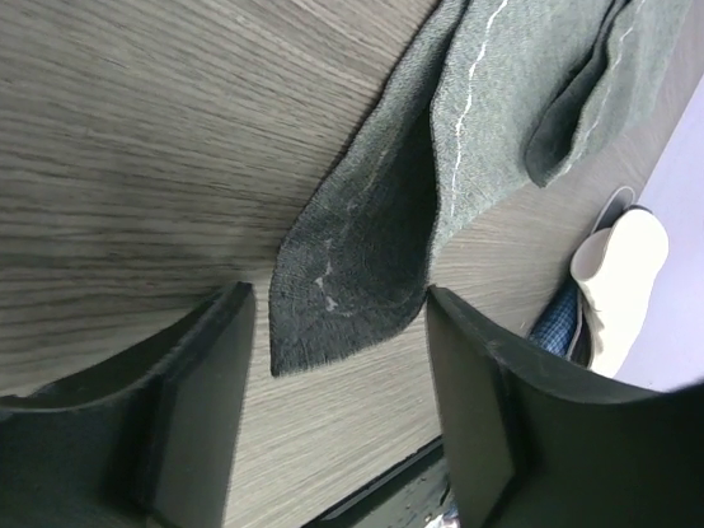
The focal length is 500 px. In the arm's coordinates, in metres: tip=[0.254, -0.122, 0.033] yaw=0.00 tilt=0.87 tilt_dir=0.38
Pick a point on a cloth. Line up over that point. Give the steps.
Cloth: at (553, 13)
Going straight down, the gripper lands at: (298, 269)
Error right in the image: about 0.171 m
Error up in the image: about 0.054 m
Image right, in the arm's axes = (cos(yaw), sin(yaw)) = (cos(0.00), sin(0.00)) = (1.000, 0.000)
Image up, in the arm's axes = (-sin(yaw), cos(yaw)) = (0.000, 1.000)
Move = error right * image right + error up * image up = 0.171 * (1.000, 0.000) + 0.054 * (0.000, 1.000) = (0.171, 0.054) m
Goal = tip + move = (0.254, -0.122) + (0.171, 0.054) = (0.425, -0.068) m
Length of the move = sqrt(0.171^2 + 0.054^2) = 0.179 m
Lined up before the move (within 0.02 m)? 0.179 >= 0.02, so no
